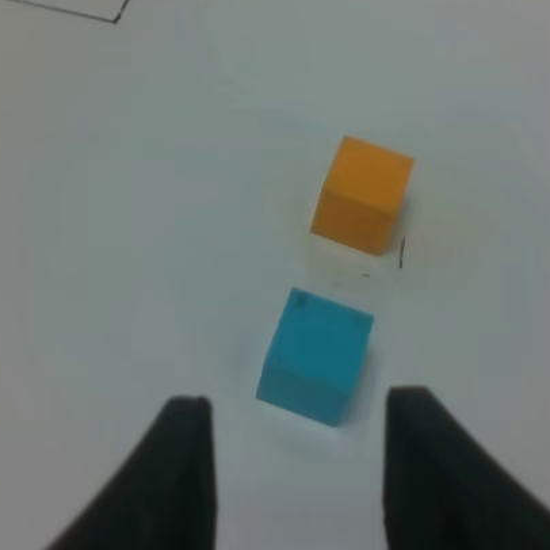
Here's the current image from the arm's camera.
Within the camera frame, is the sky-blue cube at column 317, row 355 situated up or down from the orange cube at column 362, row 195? down
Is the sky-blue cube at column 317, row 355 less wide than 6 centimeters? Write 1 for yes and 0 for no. 1
